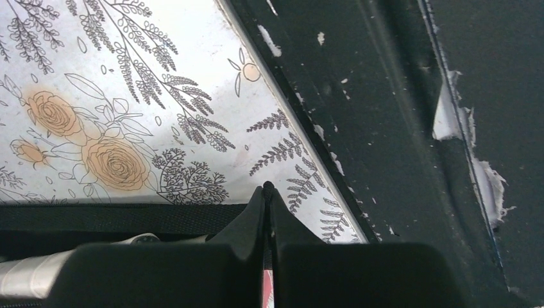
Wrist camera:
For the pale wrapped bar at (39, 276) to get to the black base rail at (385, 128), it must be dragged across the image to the right.
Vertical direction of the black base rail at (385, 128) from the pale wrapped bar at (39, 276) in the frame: up
